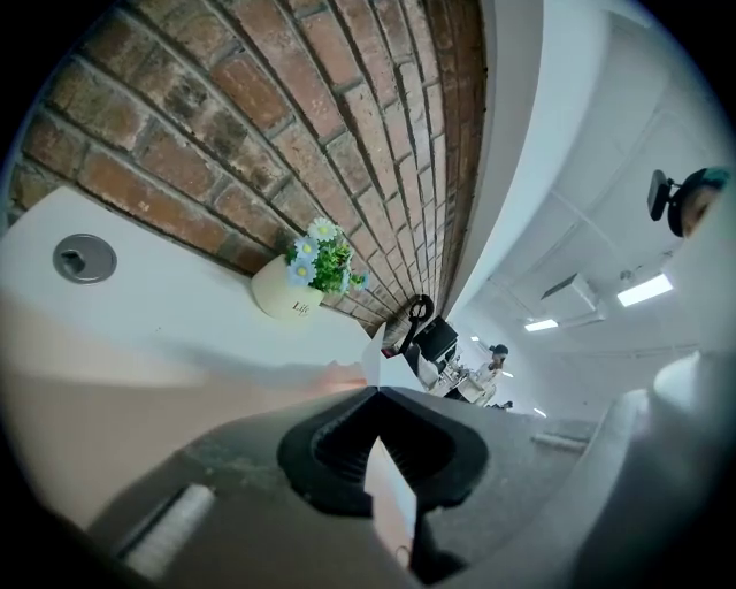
Which has the larger distance to the camera, the point at (407, 143) or the point at (424, 234)?
the point at (424, 234)
Quick one: depth of the point at (240, 300)? I need it in inches.
8.5 inches
How far are the point at (427, 282) and the point at (407, 143) from each other? I need it in inches.
31.9 inches
How far is the point at (451, 306) beyond the point at (280, 228) as seen from the camera? I need it in inches.
67.7 inches
How far is the point at (280, 228) to the point at (424, 234)? I need it in inches.
19.2 inches
I want to know how far the point at (316, 191) is from the point at (451, 306). I need it in inches.
80.3 inches
